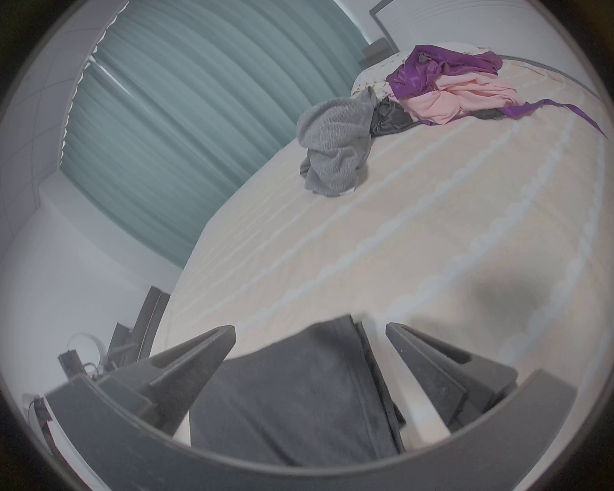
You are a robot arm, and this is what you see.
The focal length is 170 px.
Which sits further from the lens, the surface at (336,157) or the surface at (373,367)?
the surface at (336,157)
Which sits further from the lens, the surface at (248,173) or the surface at (386,224)?
the surface at (248,173)
Which sits further from the lens, the surface at (285,119) or the surface at (315,161)?
the surface at (285,119)
Say the depth of the surface at (360,335).
12 cm
How far apart, point to point, are the surface at (360,335) and the surface at (248,173)?
157 cm
Could you tell me how far apart the surface at (285,119) and the surface at (315,161) really are?
122 cm
